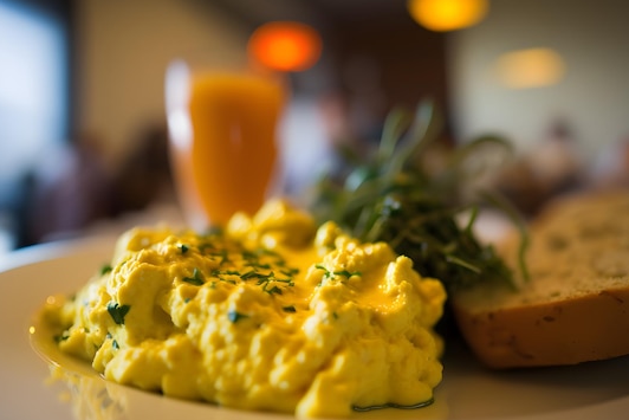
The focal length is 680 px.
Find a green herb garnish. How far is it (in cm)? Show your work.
Pixel: (420, 200)
Opposite edges: (354, 157), (524, 271)
Size in pixels = √((524 − 354)² + (271 − 157)²) = 205 px
True size ≈ 8.3 cm
Depth = focal length × true size / size in pixels = 680 × 8.3 / 205 = 27.5 cm
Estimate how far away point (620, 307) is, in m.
0.222
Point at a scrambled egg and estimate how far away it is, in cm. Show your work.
Pixel: (259, 317)
Opposite edges: (46, 303), (440, 338)
Size in pixels = √((440 − 46)² + (338 − 303)²) = 396 px
True size ≈ 12.1 cm
Depth = focal length × true size / size in pixels = 680 × 12.1 / 396 = 20.8 cm
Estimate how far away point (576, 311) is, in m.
0.225
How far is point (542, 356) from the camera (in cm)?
22.8
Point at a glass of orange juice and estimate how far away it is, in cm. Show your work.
Pixel: (222, 140)
Opposite edges: (221, 225), (224, 70)
Size in pixels = √((224 − 221)² + (225 − 70)²) = 155 px
True size ≈ 9.5 cm
Depth = focal length × true size / size in pixels = 680 × 9.5 / 155 = 41.7 cm
